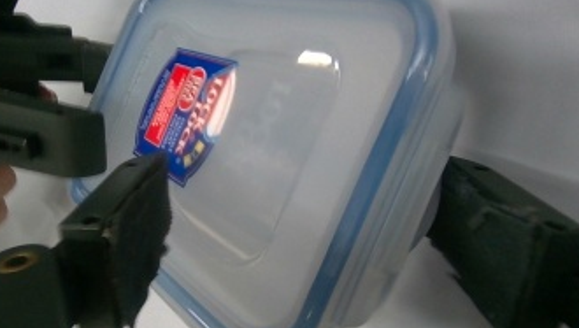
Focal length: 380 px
What distance is the spot at pixel (46, 255) from the camera at? I need it in millimetres. -> 60mm
What is the depth value of the spot at pixel (244, 125)? I need it in millimetres. -> 94mm
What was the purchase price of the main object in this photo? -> The photo cannot show its price.
Could you check which is nearer to the camera, the spot at pixel (320, 155) or the spot at pixel (221, 60)? -> the spot at pixel (320, 155)
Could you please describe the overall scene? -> A translucent plastic container with a blue-edged lid appears tilted in the view, with a blue, red and white label on its lid. Black gripper parts are visible on the left and right sides of the image. The background is a plain, pale surface.
Can you see whether the container seen at (285, 169) or the spot at pixel (165, 111) is farther from the camera? -> the spot at pixel (165, 111)
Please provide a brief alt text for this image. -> Lidded plastic container between black gripper fingers
